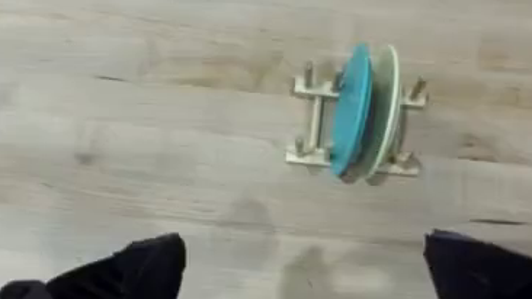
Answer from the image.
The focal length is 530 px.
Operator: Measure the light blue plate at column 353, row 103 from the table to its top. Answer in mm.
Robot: I'd say 117 mm.
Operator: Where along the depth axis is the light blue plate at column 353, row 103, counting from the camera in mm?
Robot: The camera is 428 mm from the light blue plate at column 353, row 103.
